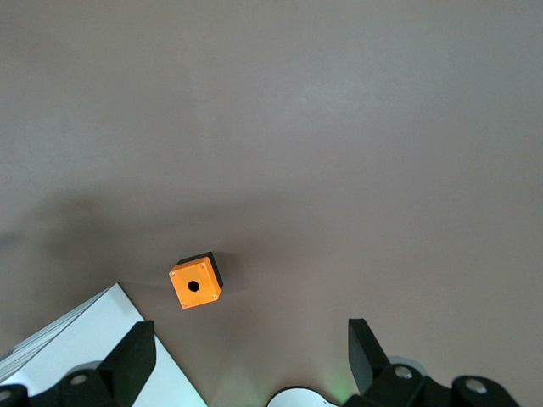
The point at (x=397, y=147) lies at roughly 608 millimeters from the camera.
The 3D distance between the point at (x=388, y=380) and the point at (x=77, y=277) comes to 741 millimeters.
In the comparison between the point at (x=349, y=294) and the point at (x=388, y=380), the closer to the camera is the point at (x=388, y=380).
